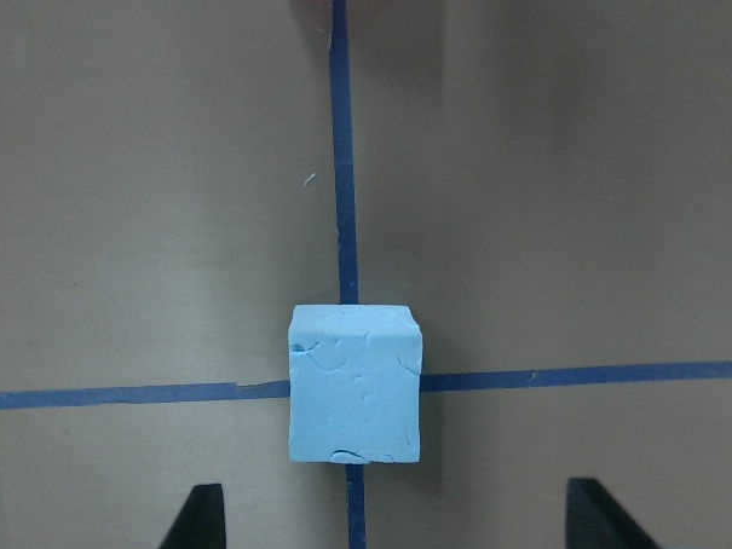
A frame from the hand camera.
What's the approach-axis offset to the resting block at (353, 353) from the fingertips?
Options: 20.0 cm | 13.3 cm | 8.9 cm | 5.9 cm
8.9 cm
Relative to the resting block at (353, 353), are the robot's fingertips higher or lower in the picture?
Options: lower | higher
lower
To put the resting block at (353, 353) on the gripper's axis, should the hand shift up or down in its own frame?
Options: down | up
up
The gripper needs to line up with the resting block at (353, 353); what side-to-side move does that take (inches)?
left 0.4 in
